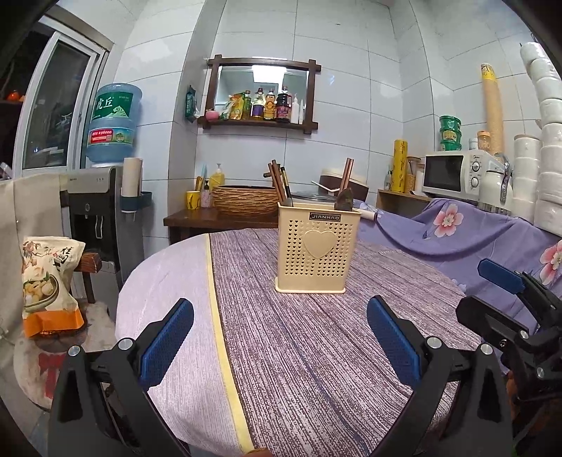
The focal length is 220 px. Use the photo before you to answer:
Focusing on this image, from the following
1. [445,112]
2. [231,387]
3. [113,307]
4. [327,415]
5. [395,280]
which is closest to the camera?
[327,415]

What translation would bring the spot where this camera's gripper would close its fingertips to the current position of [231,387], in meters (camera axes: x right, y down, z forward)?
(-0.050, 0.118, 0.046)

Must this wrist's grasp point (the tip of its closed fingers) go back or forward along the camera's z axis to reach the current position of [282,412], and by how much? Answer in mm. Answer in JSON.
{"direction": "forward", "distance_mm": 20}

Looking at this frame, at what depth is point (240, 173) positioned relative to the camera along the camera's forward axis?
1340 millimetres

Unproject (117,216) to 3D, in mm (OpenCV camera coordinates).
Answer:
(-704, -89, 735)

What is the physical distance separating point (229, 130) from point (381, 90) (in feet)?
3.870

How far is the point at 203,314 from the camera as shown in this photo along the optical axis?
0.957ft

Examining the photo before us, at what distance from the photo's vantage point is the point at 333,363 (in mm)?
217

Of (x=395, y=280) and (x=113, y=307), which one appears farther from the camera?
(x=113, y=307)

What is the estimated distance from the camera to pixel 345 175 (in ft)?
1.347

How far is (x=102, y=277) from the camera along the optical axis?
2.398ft

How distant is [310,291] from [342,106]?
1.384 metres

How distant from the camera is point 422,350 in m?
0.062

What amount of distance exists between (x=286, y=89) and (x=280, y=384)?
1.442m

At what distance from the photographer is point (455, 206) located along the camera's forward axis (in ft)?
2.309

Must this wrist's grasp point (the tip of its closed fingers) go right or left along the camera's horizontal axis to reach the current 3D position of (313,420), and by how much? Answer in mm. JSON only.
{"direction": "right", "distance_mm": 30}

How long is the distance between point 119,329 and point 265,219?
83.3cm

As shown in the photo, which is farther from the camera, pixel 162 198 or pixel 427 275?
pixel 162 198

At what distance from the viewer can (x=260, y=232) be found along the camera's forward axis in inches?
30.01

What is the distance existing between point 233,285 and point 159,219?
2.683ft

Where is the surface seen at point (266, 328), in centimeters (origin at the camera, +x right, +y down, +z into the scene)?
(-2.0, 12.7, 28.0)

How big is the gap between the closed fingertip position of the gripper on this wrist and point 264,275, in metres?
0.319

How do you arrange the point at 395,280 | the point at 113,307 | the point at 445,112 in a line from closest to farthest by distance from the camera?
1. the point at 395,280
2. the point at 113,307
3. the point at 445,112

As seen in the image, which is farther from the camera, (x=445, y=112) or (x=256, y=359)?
(x=445, y=112)

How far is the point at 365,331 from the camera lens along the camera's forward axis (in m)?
0.276

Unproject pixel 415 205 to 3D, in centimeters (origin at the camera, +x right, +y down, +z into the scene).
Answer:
(83.1, -19.0, 114.1)

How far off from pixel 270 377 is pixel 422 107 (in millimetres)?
1657
